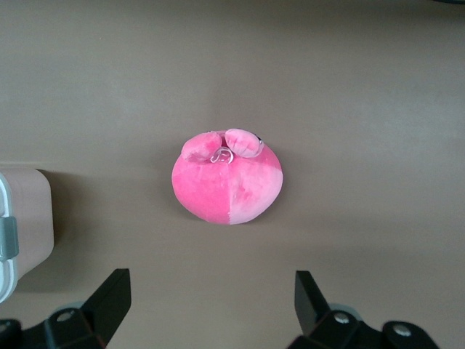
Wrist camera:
To push the toy toward the lid, which side of the toy does my hand go on, right or left, from the camera's view?
Right.

If the camera swivels sideways, in which direction, right or left, does the lid get centred before it is lost?
Left.

